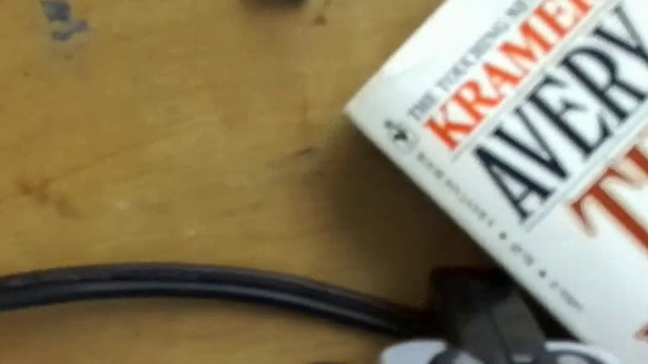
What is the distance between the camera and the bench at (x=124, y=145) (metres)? approximately 0.183 metres
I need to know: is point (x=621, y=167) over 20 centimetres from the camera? no
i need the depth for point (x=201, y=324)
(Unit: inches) approximately 7.3 inches
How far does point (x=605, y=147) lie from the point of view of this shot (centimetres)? approximately 15.7 centimetres
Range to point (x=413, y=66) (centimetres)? approximately 16.2 centimetres
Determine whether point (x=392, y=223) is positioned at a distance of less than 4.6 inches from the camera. no
